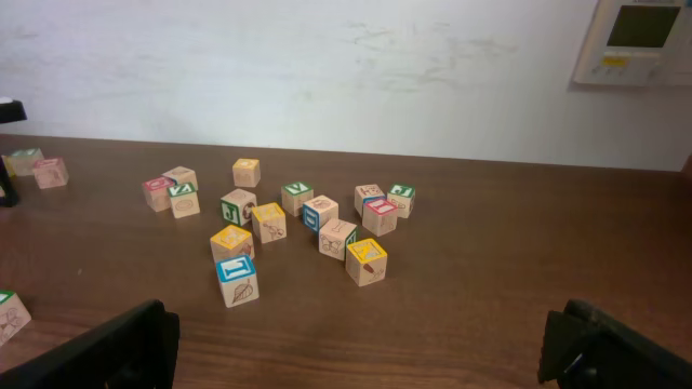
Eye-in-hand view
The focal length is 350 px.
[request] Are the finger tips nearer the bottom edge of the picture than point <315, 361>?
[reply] No.
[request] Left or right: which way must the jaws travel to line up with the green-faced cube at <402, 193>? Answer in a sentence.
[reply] Pretty sure it's right.
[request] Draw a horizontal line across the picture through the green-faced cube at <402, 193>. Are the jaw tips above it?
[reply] No.
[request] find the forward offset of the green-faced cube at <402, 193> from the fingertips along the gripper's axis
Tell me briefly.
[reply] 12.9 inches ahead.
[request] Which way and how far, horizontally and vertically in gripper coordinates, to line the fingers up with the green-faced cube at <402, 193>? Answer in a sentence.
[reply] Move the gripper 2.8 inches to the right and 4.4 inches down.
